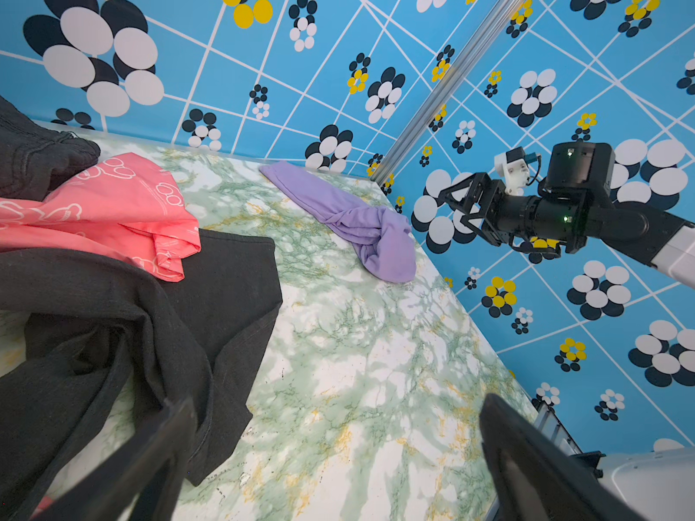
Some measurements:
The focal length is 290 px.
1. Guess how far the coral-pink garment near [116, 212] is from the lens.
A. 32 centimeters
B. 20 centimeters
A
2. With respect to the gripper, is the coral-pink garment near [116, 212] located on the left or on the right?
A. right
B. left
B
3. Tell me whether the jaws would still fall short of the black garment near [113, 322] once pushed 30 centimeters along their axis.
A. Yes
B. No
B
